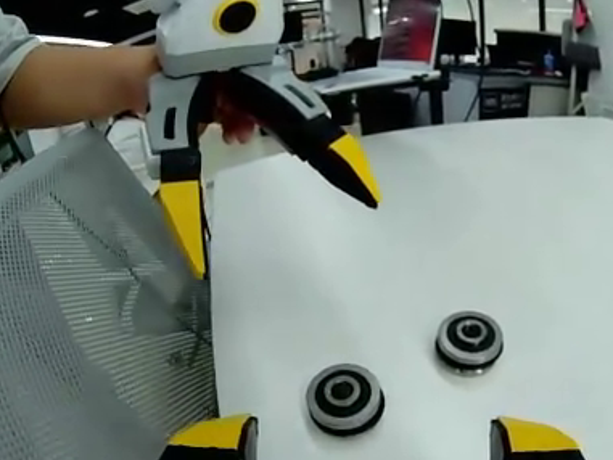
* **distance camera to the monitor at (x=411, y=16):** 687 mm
* **the spot at (x=488, y=404) camera range:** 156 mm
* **distant one of the spot at (x=329, y=234), the spot at (x=433, y=373):** the spot at (x=329, y=234)
* **the spot at (x=407, y=34) distance to camera:** 713 mm
* **the spot at (x=248, y=267) or the spot at (x=380, y=428) nearer camera:** the spot at (x=380, y=428)
* **the spot at (x=427, y=399) distance from lens:** 170 mm
